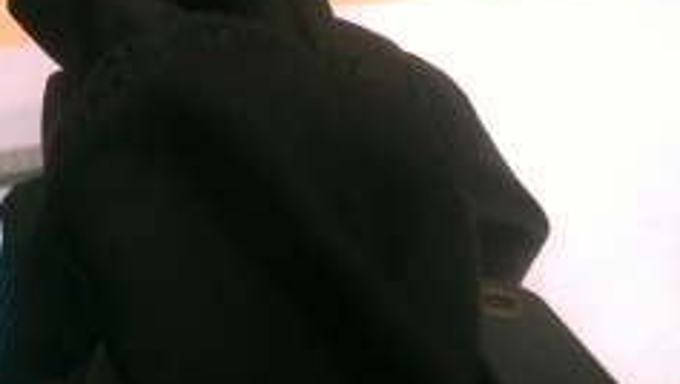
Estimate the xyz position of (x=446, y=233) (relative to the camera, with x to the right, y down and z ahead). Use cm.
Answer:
(1.1, 0.5, 7.3)

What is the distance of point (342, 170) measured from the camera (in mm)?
71

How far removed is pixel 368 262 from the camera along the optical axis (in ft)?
0.22

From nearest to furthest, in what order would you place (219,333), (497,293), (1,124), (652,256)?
(219,333) < (497,293) < (1,124) < (652,256)

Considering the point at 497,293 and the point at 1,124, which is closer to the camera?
the point at 497,293

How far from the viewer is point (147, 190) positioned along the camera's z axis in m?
0.07

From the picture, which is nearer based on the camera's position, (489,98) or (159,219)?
(159,219)

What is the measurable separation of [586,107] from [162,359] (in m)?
0.43

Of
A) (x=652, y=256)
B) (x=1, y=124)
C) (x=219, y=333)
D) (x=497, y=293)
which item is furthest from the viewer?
(x=652, y=256)

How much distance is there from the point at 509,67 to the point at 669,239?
0.15m

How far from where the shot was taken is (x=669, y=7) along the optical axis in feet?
1.68

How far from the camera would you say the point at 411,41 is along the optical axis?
426 mm

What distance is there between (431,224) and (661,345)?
375 mm

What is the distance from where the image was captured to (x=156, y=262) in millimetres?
65

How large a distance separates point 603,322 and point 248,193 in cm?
36.8

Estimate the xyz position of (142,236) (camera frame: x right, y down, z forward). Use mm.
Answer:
(-22, 5, 66)

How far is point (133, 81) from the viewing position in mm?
70

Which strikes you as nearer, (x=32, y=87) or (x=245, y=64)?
(x=245, y=64)

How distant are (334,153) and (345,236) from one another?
0.01m

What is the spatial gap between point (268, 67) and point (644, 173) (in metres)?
0.42

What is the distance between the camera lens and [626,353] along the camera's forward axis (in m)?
0.39

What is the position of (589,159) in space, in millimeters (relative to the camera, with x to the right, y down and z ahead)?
(158, -22, 433)

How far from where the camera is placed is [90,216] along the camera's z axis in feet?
0.22
